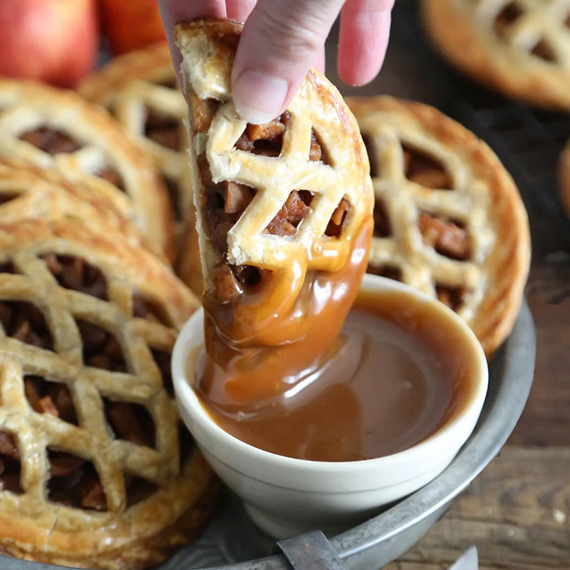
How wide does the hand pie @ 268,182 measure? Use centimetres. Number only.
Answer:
4.4
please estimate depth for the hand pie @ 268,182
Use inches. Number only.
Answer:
11.5
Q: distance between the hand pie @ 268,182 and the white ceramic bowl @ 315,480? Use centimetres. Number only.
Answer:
7.7
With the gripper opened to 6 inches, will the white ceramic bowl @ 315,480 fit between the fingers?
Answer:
Yes
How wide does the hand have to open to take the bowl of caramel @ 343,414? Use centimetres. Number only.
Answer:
7.9
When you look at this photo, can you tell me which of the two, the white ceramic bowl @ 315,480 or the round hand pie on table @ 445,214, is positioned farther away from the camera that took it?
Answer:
round hand pie on table
